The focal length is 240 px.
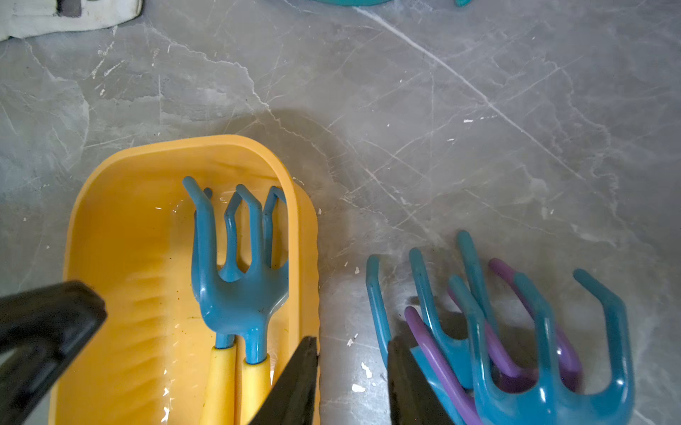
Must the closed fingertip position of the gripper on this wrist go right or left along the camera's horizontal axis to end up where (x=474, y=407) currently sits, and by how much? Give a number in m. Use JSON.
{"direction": "right", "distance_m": 0.072}

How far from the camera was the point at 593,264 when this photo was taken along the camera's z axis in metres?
0.15

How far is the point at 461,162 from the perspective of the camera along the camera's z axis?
17.5 centimetres

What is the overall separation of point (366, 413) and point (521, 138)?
8.33 inches

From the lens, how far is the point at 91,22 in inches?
10.69

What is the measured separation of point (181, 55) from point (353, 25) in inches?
7.05

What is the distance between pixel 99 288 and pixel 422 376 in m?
0.22

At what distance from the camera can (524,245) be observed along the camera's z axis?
161 mm

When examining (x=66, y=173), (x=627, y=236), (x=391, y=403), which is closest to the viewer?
(x=391, y=403)

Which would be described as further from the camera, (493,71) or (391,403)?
(493,71)

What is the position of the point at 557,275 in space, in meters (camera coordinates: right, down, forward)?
(0.137, 0.038, 0.155)

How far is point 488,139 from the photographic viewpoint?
173 mm

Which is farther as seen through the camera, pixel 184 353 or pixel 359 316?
pixel 184 353

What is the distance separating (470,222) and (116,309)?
0.27m

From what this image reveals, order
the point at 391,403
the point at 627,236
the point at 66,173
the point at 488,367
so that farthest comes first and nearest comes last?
1. the point at 66,173
2. the point at 627,236
3. the point at 488,367
4. the point at 391,403

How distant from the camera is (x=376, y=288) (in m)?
0.17

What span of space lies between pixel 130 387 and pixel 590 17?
418mm

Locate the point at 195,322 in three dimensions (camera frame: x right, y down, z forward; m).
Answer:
(-0.128, 0.086, 0.203)

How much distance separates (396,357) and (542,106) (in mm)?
188

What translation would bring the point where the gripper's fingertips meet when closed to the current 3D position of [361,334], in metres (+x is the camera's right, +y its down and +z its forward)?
(0.011, 0.033, 0.081)

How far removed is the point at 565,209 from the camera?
0.519ft

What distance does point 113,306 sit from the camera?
17.7cm

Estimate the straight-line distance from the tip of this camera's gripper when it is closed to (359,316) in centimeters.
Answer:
8.6

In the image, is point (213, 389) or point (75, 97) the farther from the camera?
point (75, 97)

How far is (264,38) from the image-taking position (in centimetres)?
22.5

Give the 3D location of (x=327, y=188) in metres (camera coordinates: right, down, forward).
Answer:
(-0.015, -0.019, 0.195)

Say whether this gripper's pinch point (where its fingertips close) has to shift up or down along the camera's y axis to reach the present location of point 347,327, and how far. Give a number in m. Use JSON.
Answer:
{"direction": "down", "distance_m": 0.029}
